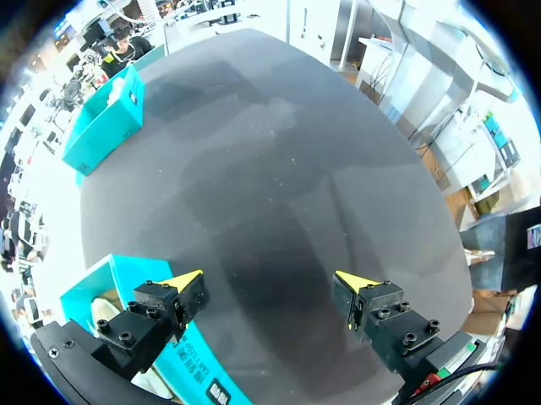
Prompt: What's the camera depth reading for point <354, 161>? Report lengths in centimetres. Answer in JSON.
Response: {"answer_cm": 33.8}

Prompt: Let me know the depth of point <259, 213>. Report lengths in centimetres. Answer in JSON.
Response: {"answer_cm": 31.2}

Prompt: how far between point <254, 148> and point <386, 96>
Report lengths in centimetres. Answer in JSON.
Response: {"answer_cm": 75.4}

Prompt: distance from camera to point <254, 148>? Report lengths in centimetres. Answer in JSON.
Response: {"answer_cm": 35.4}

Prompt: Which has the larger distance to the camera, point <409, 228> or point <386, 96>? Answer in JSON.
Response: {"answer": "point <386, 96>"}

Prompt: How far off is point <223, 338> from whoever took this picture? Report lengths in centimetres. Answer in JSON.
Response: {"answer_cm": 24.4}

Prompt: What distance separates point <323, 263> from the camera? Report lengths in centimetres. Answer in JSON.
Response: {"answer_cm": 28.1}

